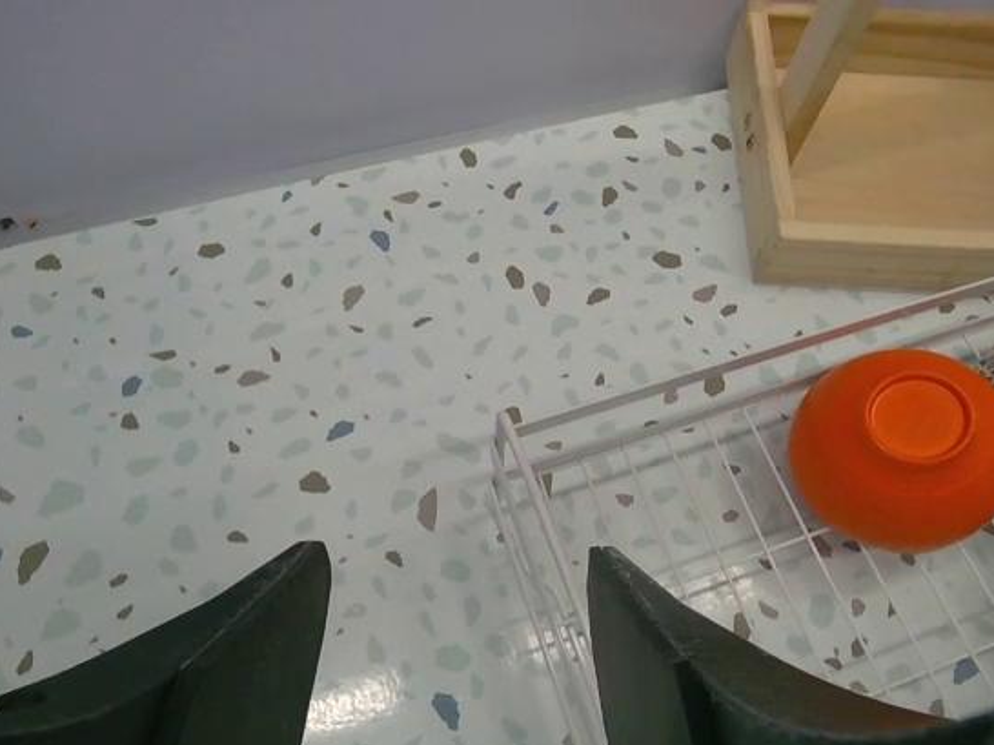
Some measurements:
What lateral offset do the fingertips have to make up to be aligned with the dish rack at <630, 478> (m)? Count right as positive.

0.095

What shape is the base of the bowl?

The base of the bowl is round.

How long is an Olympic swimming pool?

50 metres

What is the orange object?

An upside-down bowl

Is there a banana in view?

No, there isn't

